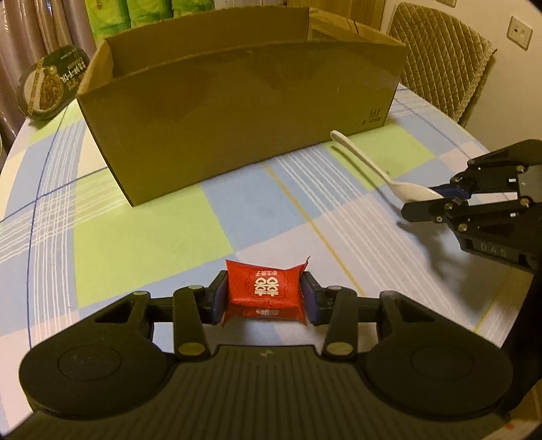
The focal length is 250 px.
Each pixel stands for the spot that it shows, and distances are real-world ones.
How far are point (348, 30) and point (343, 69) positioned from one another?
0.481 feet

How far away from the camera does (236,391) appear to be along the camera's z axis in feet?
0.155

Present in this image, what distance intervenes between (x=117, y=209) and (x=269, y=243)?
0.155 metres

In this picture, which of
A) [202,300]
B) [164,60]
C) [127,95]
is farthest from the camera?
[164,60]

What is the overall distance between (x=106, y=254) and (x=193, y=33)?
31.4 cm

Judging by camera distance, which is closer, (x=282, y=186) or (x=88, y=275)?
(x=88, y=275)

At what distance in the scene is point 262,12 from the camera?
0.973ft

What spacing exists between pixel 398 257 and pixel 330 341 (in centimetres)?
16.1

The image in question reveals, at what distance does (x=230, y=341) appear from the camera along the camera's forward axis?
6.15 inches

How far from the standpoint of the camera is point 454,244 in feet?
0.661

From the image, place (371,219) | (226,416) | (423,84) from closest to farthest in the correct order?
(226,416)
(371,219)
(423,84)

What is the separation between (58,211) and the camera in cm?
21.8

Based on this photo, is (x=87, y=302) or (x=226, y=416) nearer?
(x=226, y=416)

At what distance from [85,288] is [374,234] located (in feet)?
0.850

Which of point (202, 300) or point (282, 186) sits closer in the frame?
point (202, 300)

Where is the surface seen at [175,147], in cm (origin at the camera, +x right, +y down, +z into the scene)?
(-7.6, -5.8, 19.6)

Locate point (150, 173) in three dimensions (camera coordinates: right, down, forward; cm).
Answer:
(-10.2, -3.8, 20.3)

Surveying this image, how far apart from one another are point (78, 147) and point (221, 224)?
270 millimetres

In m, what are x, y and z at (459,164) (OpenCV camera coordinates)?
(0.276, -0.075, 0.278)

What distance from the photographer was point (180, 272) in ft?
0.612

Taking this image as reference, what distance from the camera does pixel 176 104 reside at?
0.542ft

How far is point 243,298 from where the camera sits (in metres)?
0.129

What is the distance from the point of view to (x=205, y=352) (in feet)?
0.197
